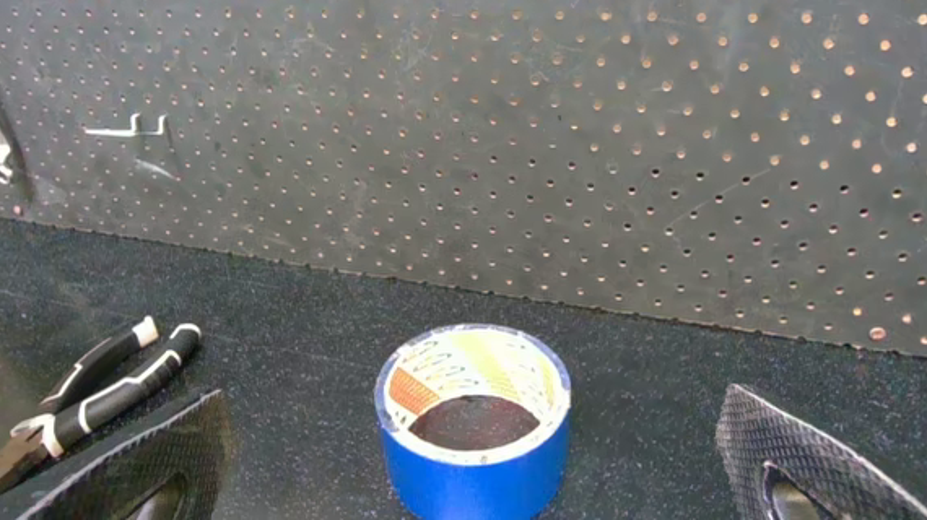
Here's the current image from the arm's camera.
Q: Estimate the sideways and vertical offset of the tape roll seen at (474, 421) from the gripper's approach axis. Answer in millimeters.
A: To center the tape roll seen at (474, 421) on the tool axis, the gripper moves 4 millimeters to the left and 162 millimeters down.
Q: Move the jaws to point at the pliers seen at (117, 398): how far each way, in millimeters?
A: Adjust 210 millimeters to the left and 156 millimeters down.
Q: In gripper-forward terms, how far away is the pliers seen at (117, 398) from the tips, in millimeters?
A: Approximately 147 millimeters.
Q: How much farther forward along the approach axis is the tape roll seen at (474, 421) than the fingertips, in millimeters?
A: 140 millimeters.
